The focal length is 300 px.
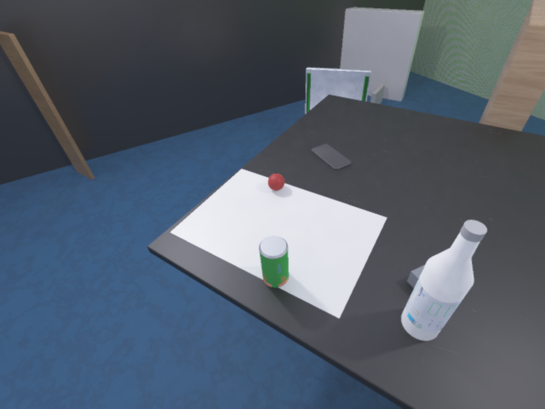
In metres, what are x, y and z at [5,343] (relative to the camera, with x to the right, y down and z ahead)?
(-1.416, 0.738, 1.595)

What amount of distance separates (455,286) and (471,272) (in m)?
0.04

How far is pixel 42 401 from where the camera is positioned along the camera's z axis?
1.38 m

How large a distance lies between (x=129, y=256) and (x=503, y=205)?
6.557 ft

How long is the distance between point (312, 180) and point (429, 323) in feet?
1.91

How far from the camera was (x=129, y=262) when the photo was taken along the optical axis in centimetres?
195.2

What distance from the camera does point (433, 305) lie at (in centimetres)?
54.0

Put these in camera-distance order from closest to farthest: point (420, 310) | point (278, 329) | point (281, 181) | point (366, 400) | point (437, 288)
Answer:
point (437, 288) → point (420, 310) → point (278, 329) → point (281, 181) → point (366, 400)

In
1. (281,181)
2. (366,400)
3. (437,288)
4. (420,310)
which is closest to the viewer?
(437,288)

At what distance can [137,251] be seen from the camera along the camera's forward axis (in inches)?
79.45

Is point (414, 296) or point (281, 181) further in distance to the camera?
point (281, 181)

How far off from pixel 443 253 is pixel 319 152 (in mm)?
705

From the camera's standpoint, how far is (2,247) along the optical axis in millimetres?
2114

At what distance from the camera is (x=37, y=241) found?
2.14 m

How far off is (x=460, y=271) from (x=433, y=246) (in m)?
0.34

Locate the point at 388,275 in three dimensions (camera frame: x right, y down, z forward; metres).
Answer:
(0.287, 0.175, 0.742)

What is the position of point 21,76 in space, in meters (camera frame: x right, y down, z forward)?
(-1.800, -0.920, 2.159)

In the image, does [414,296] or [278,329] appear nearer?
[414,296]

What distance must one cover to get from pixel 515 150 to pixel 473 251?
0.91 metres

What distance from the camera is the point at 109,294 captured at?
178.5 cm

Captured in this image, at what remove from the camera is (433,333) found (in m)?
0.60

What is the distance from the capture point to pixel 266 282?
0.73 meters
